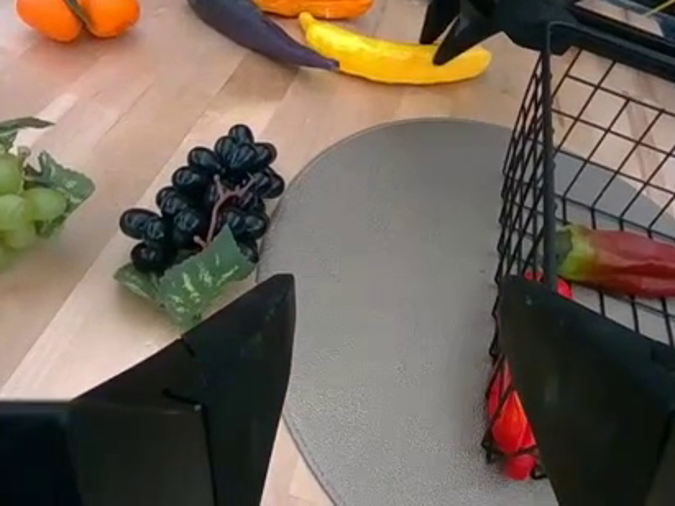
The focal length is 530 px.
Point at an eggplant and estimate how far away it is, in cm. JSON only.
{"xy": [222, 5], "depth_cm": 45.3}
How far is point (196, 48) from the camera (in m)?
0.452
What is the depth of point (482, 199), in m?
0.411
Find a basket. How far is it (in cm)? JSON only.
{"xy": [621, 161], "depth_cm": 49.6}
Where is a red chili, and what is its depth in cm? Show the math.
Position in the image: (613, 260)
Endpoints: (634, 295), (644, 237)
Apparent span = √((644 − 634)² + (295 − 237)²) = 59 px
Real span ≈ 4.1 cm
Distance from the camera = focal length × real span / apparent span = 530 × 4.1 / 59 = 36.8 cm
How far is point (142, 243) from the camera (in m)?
0.287
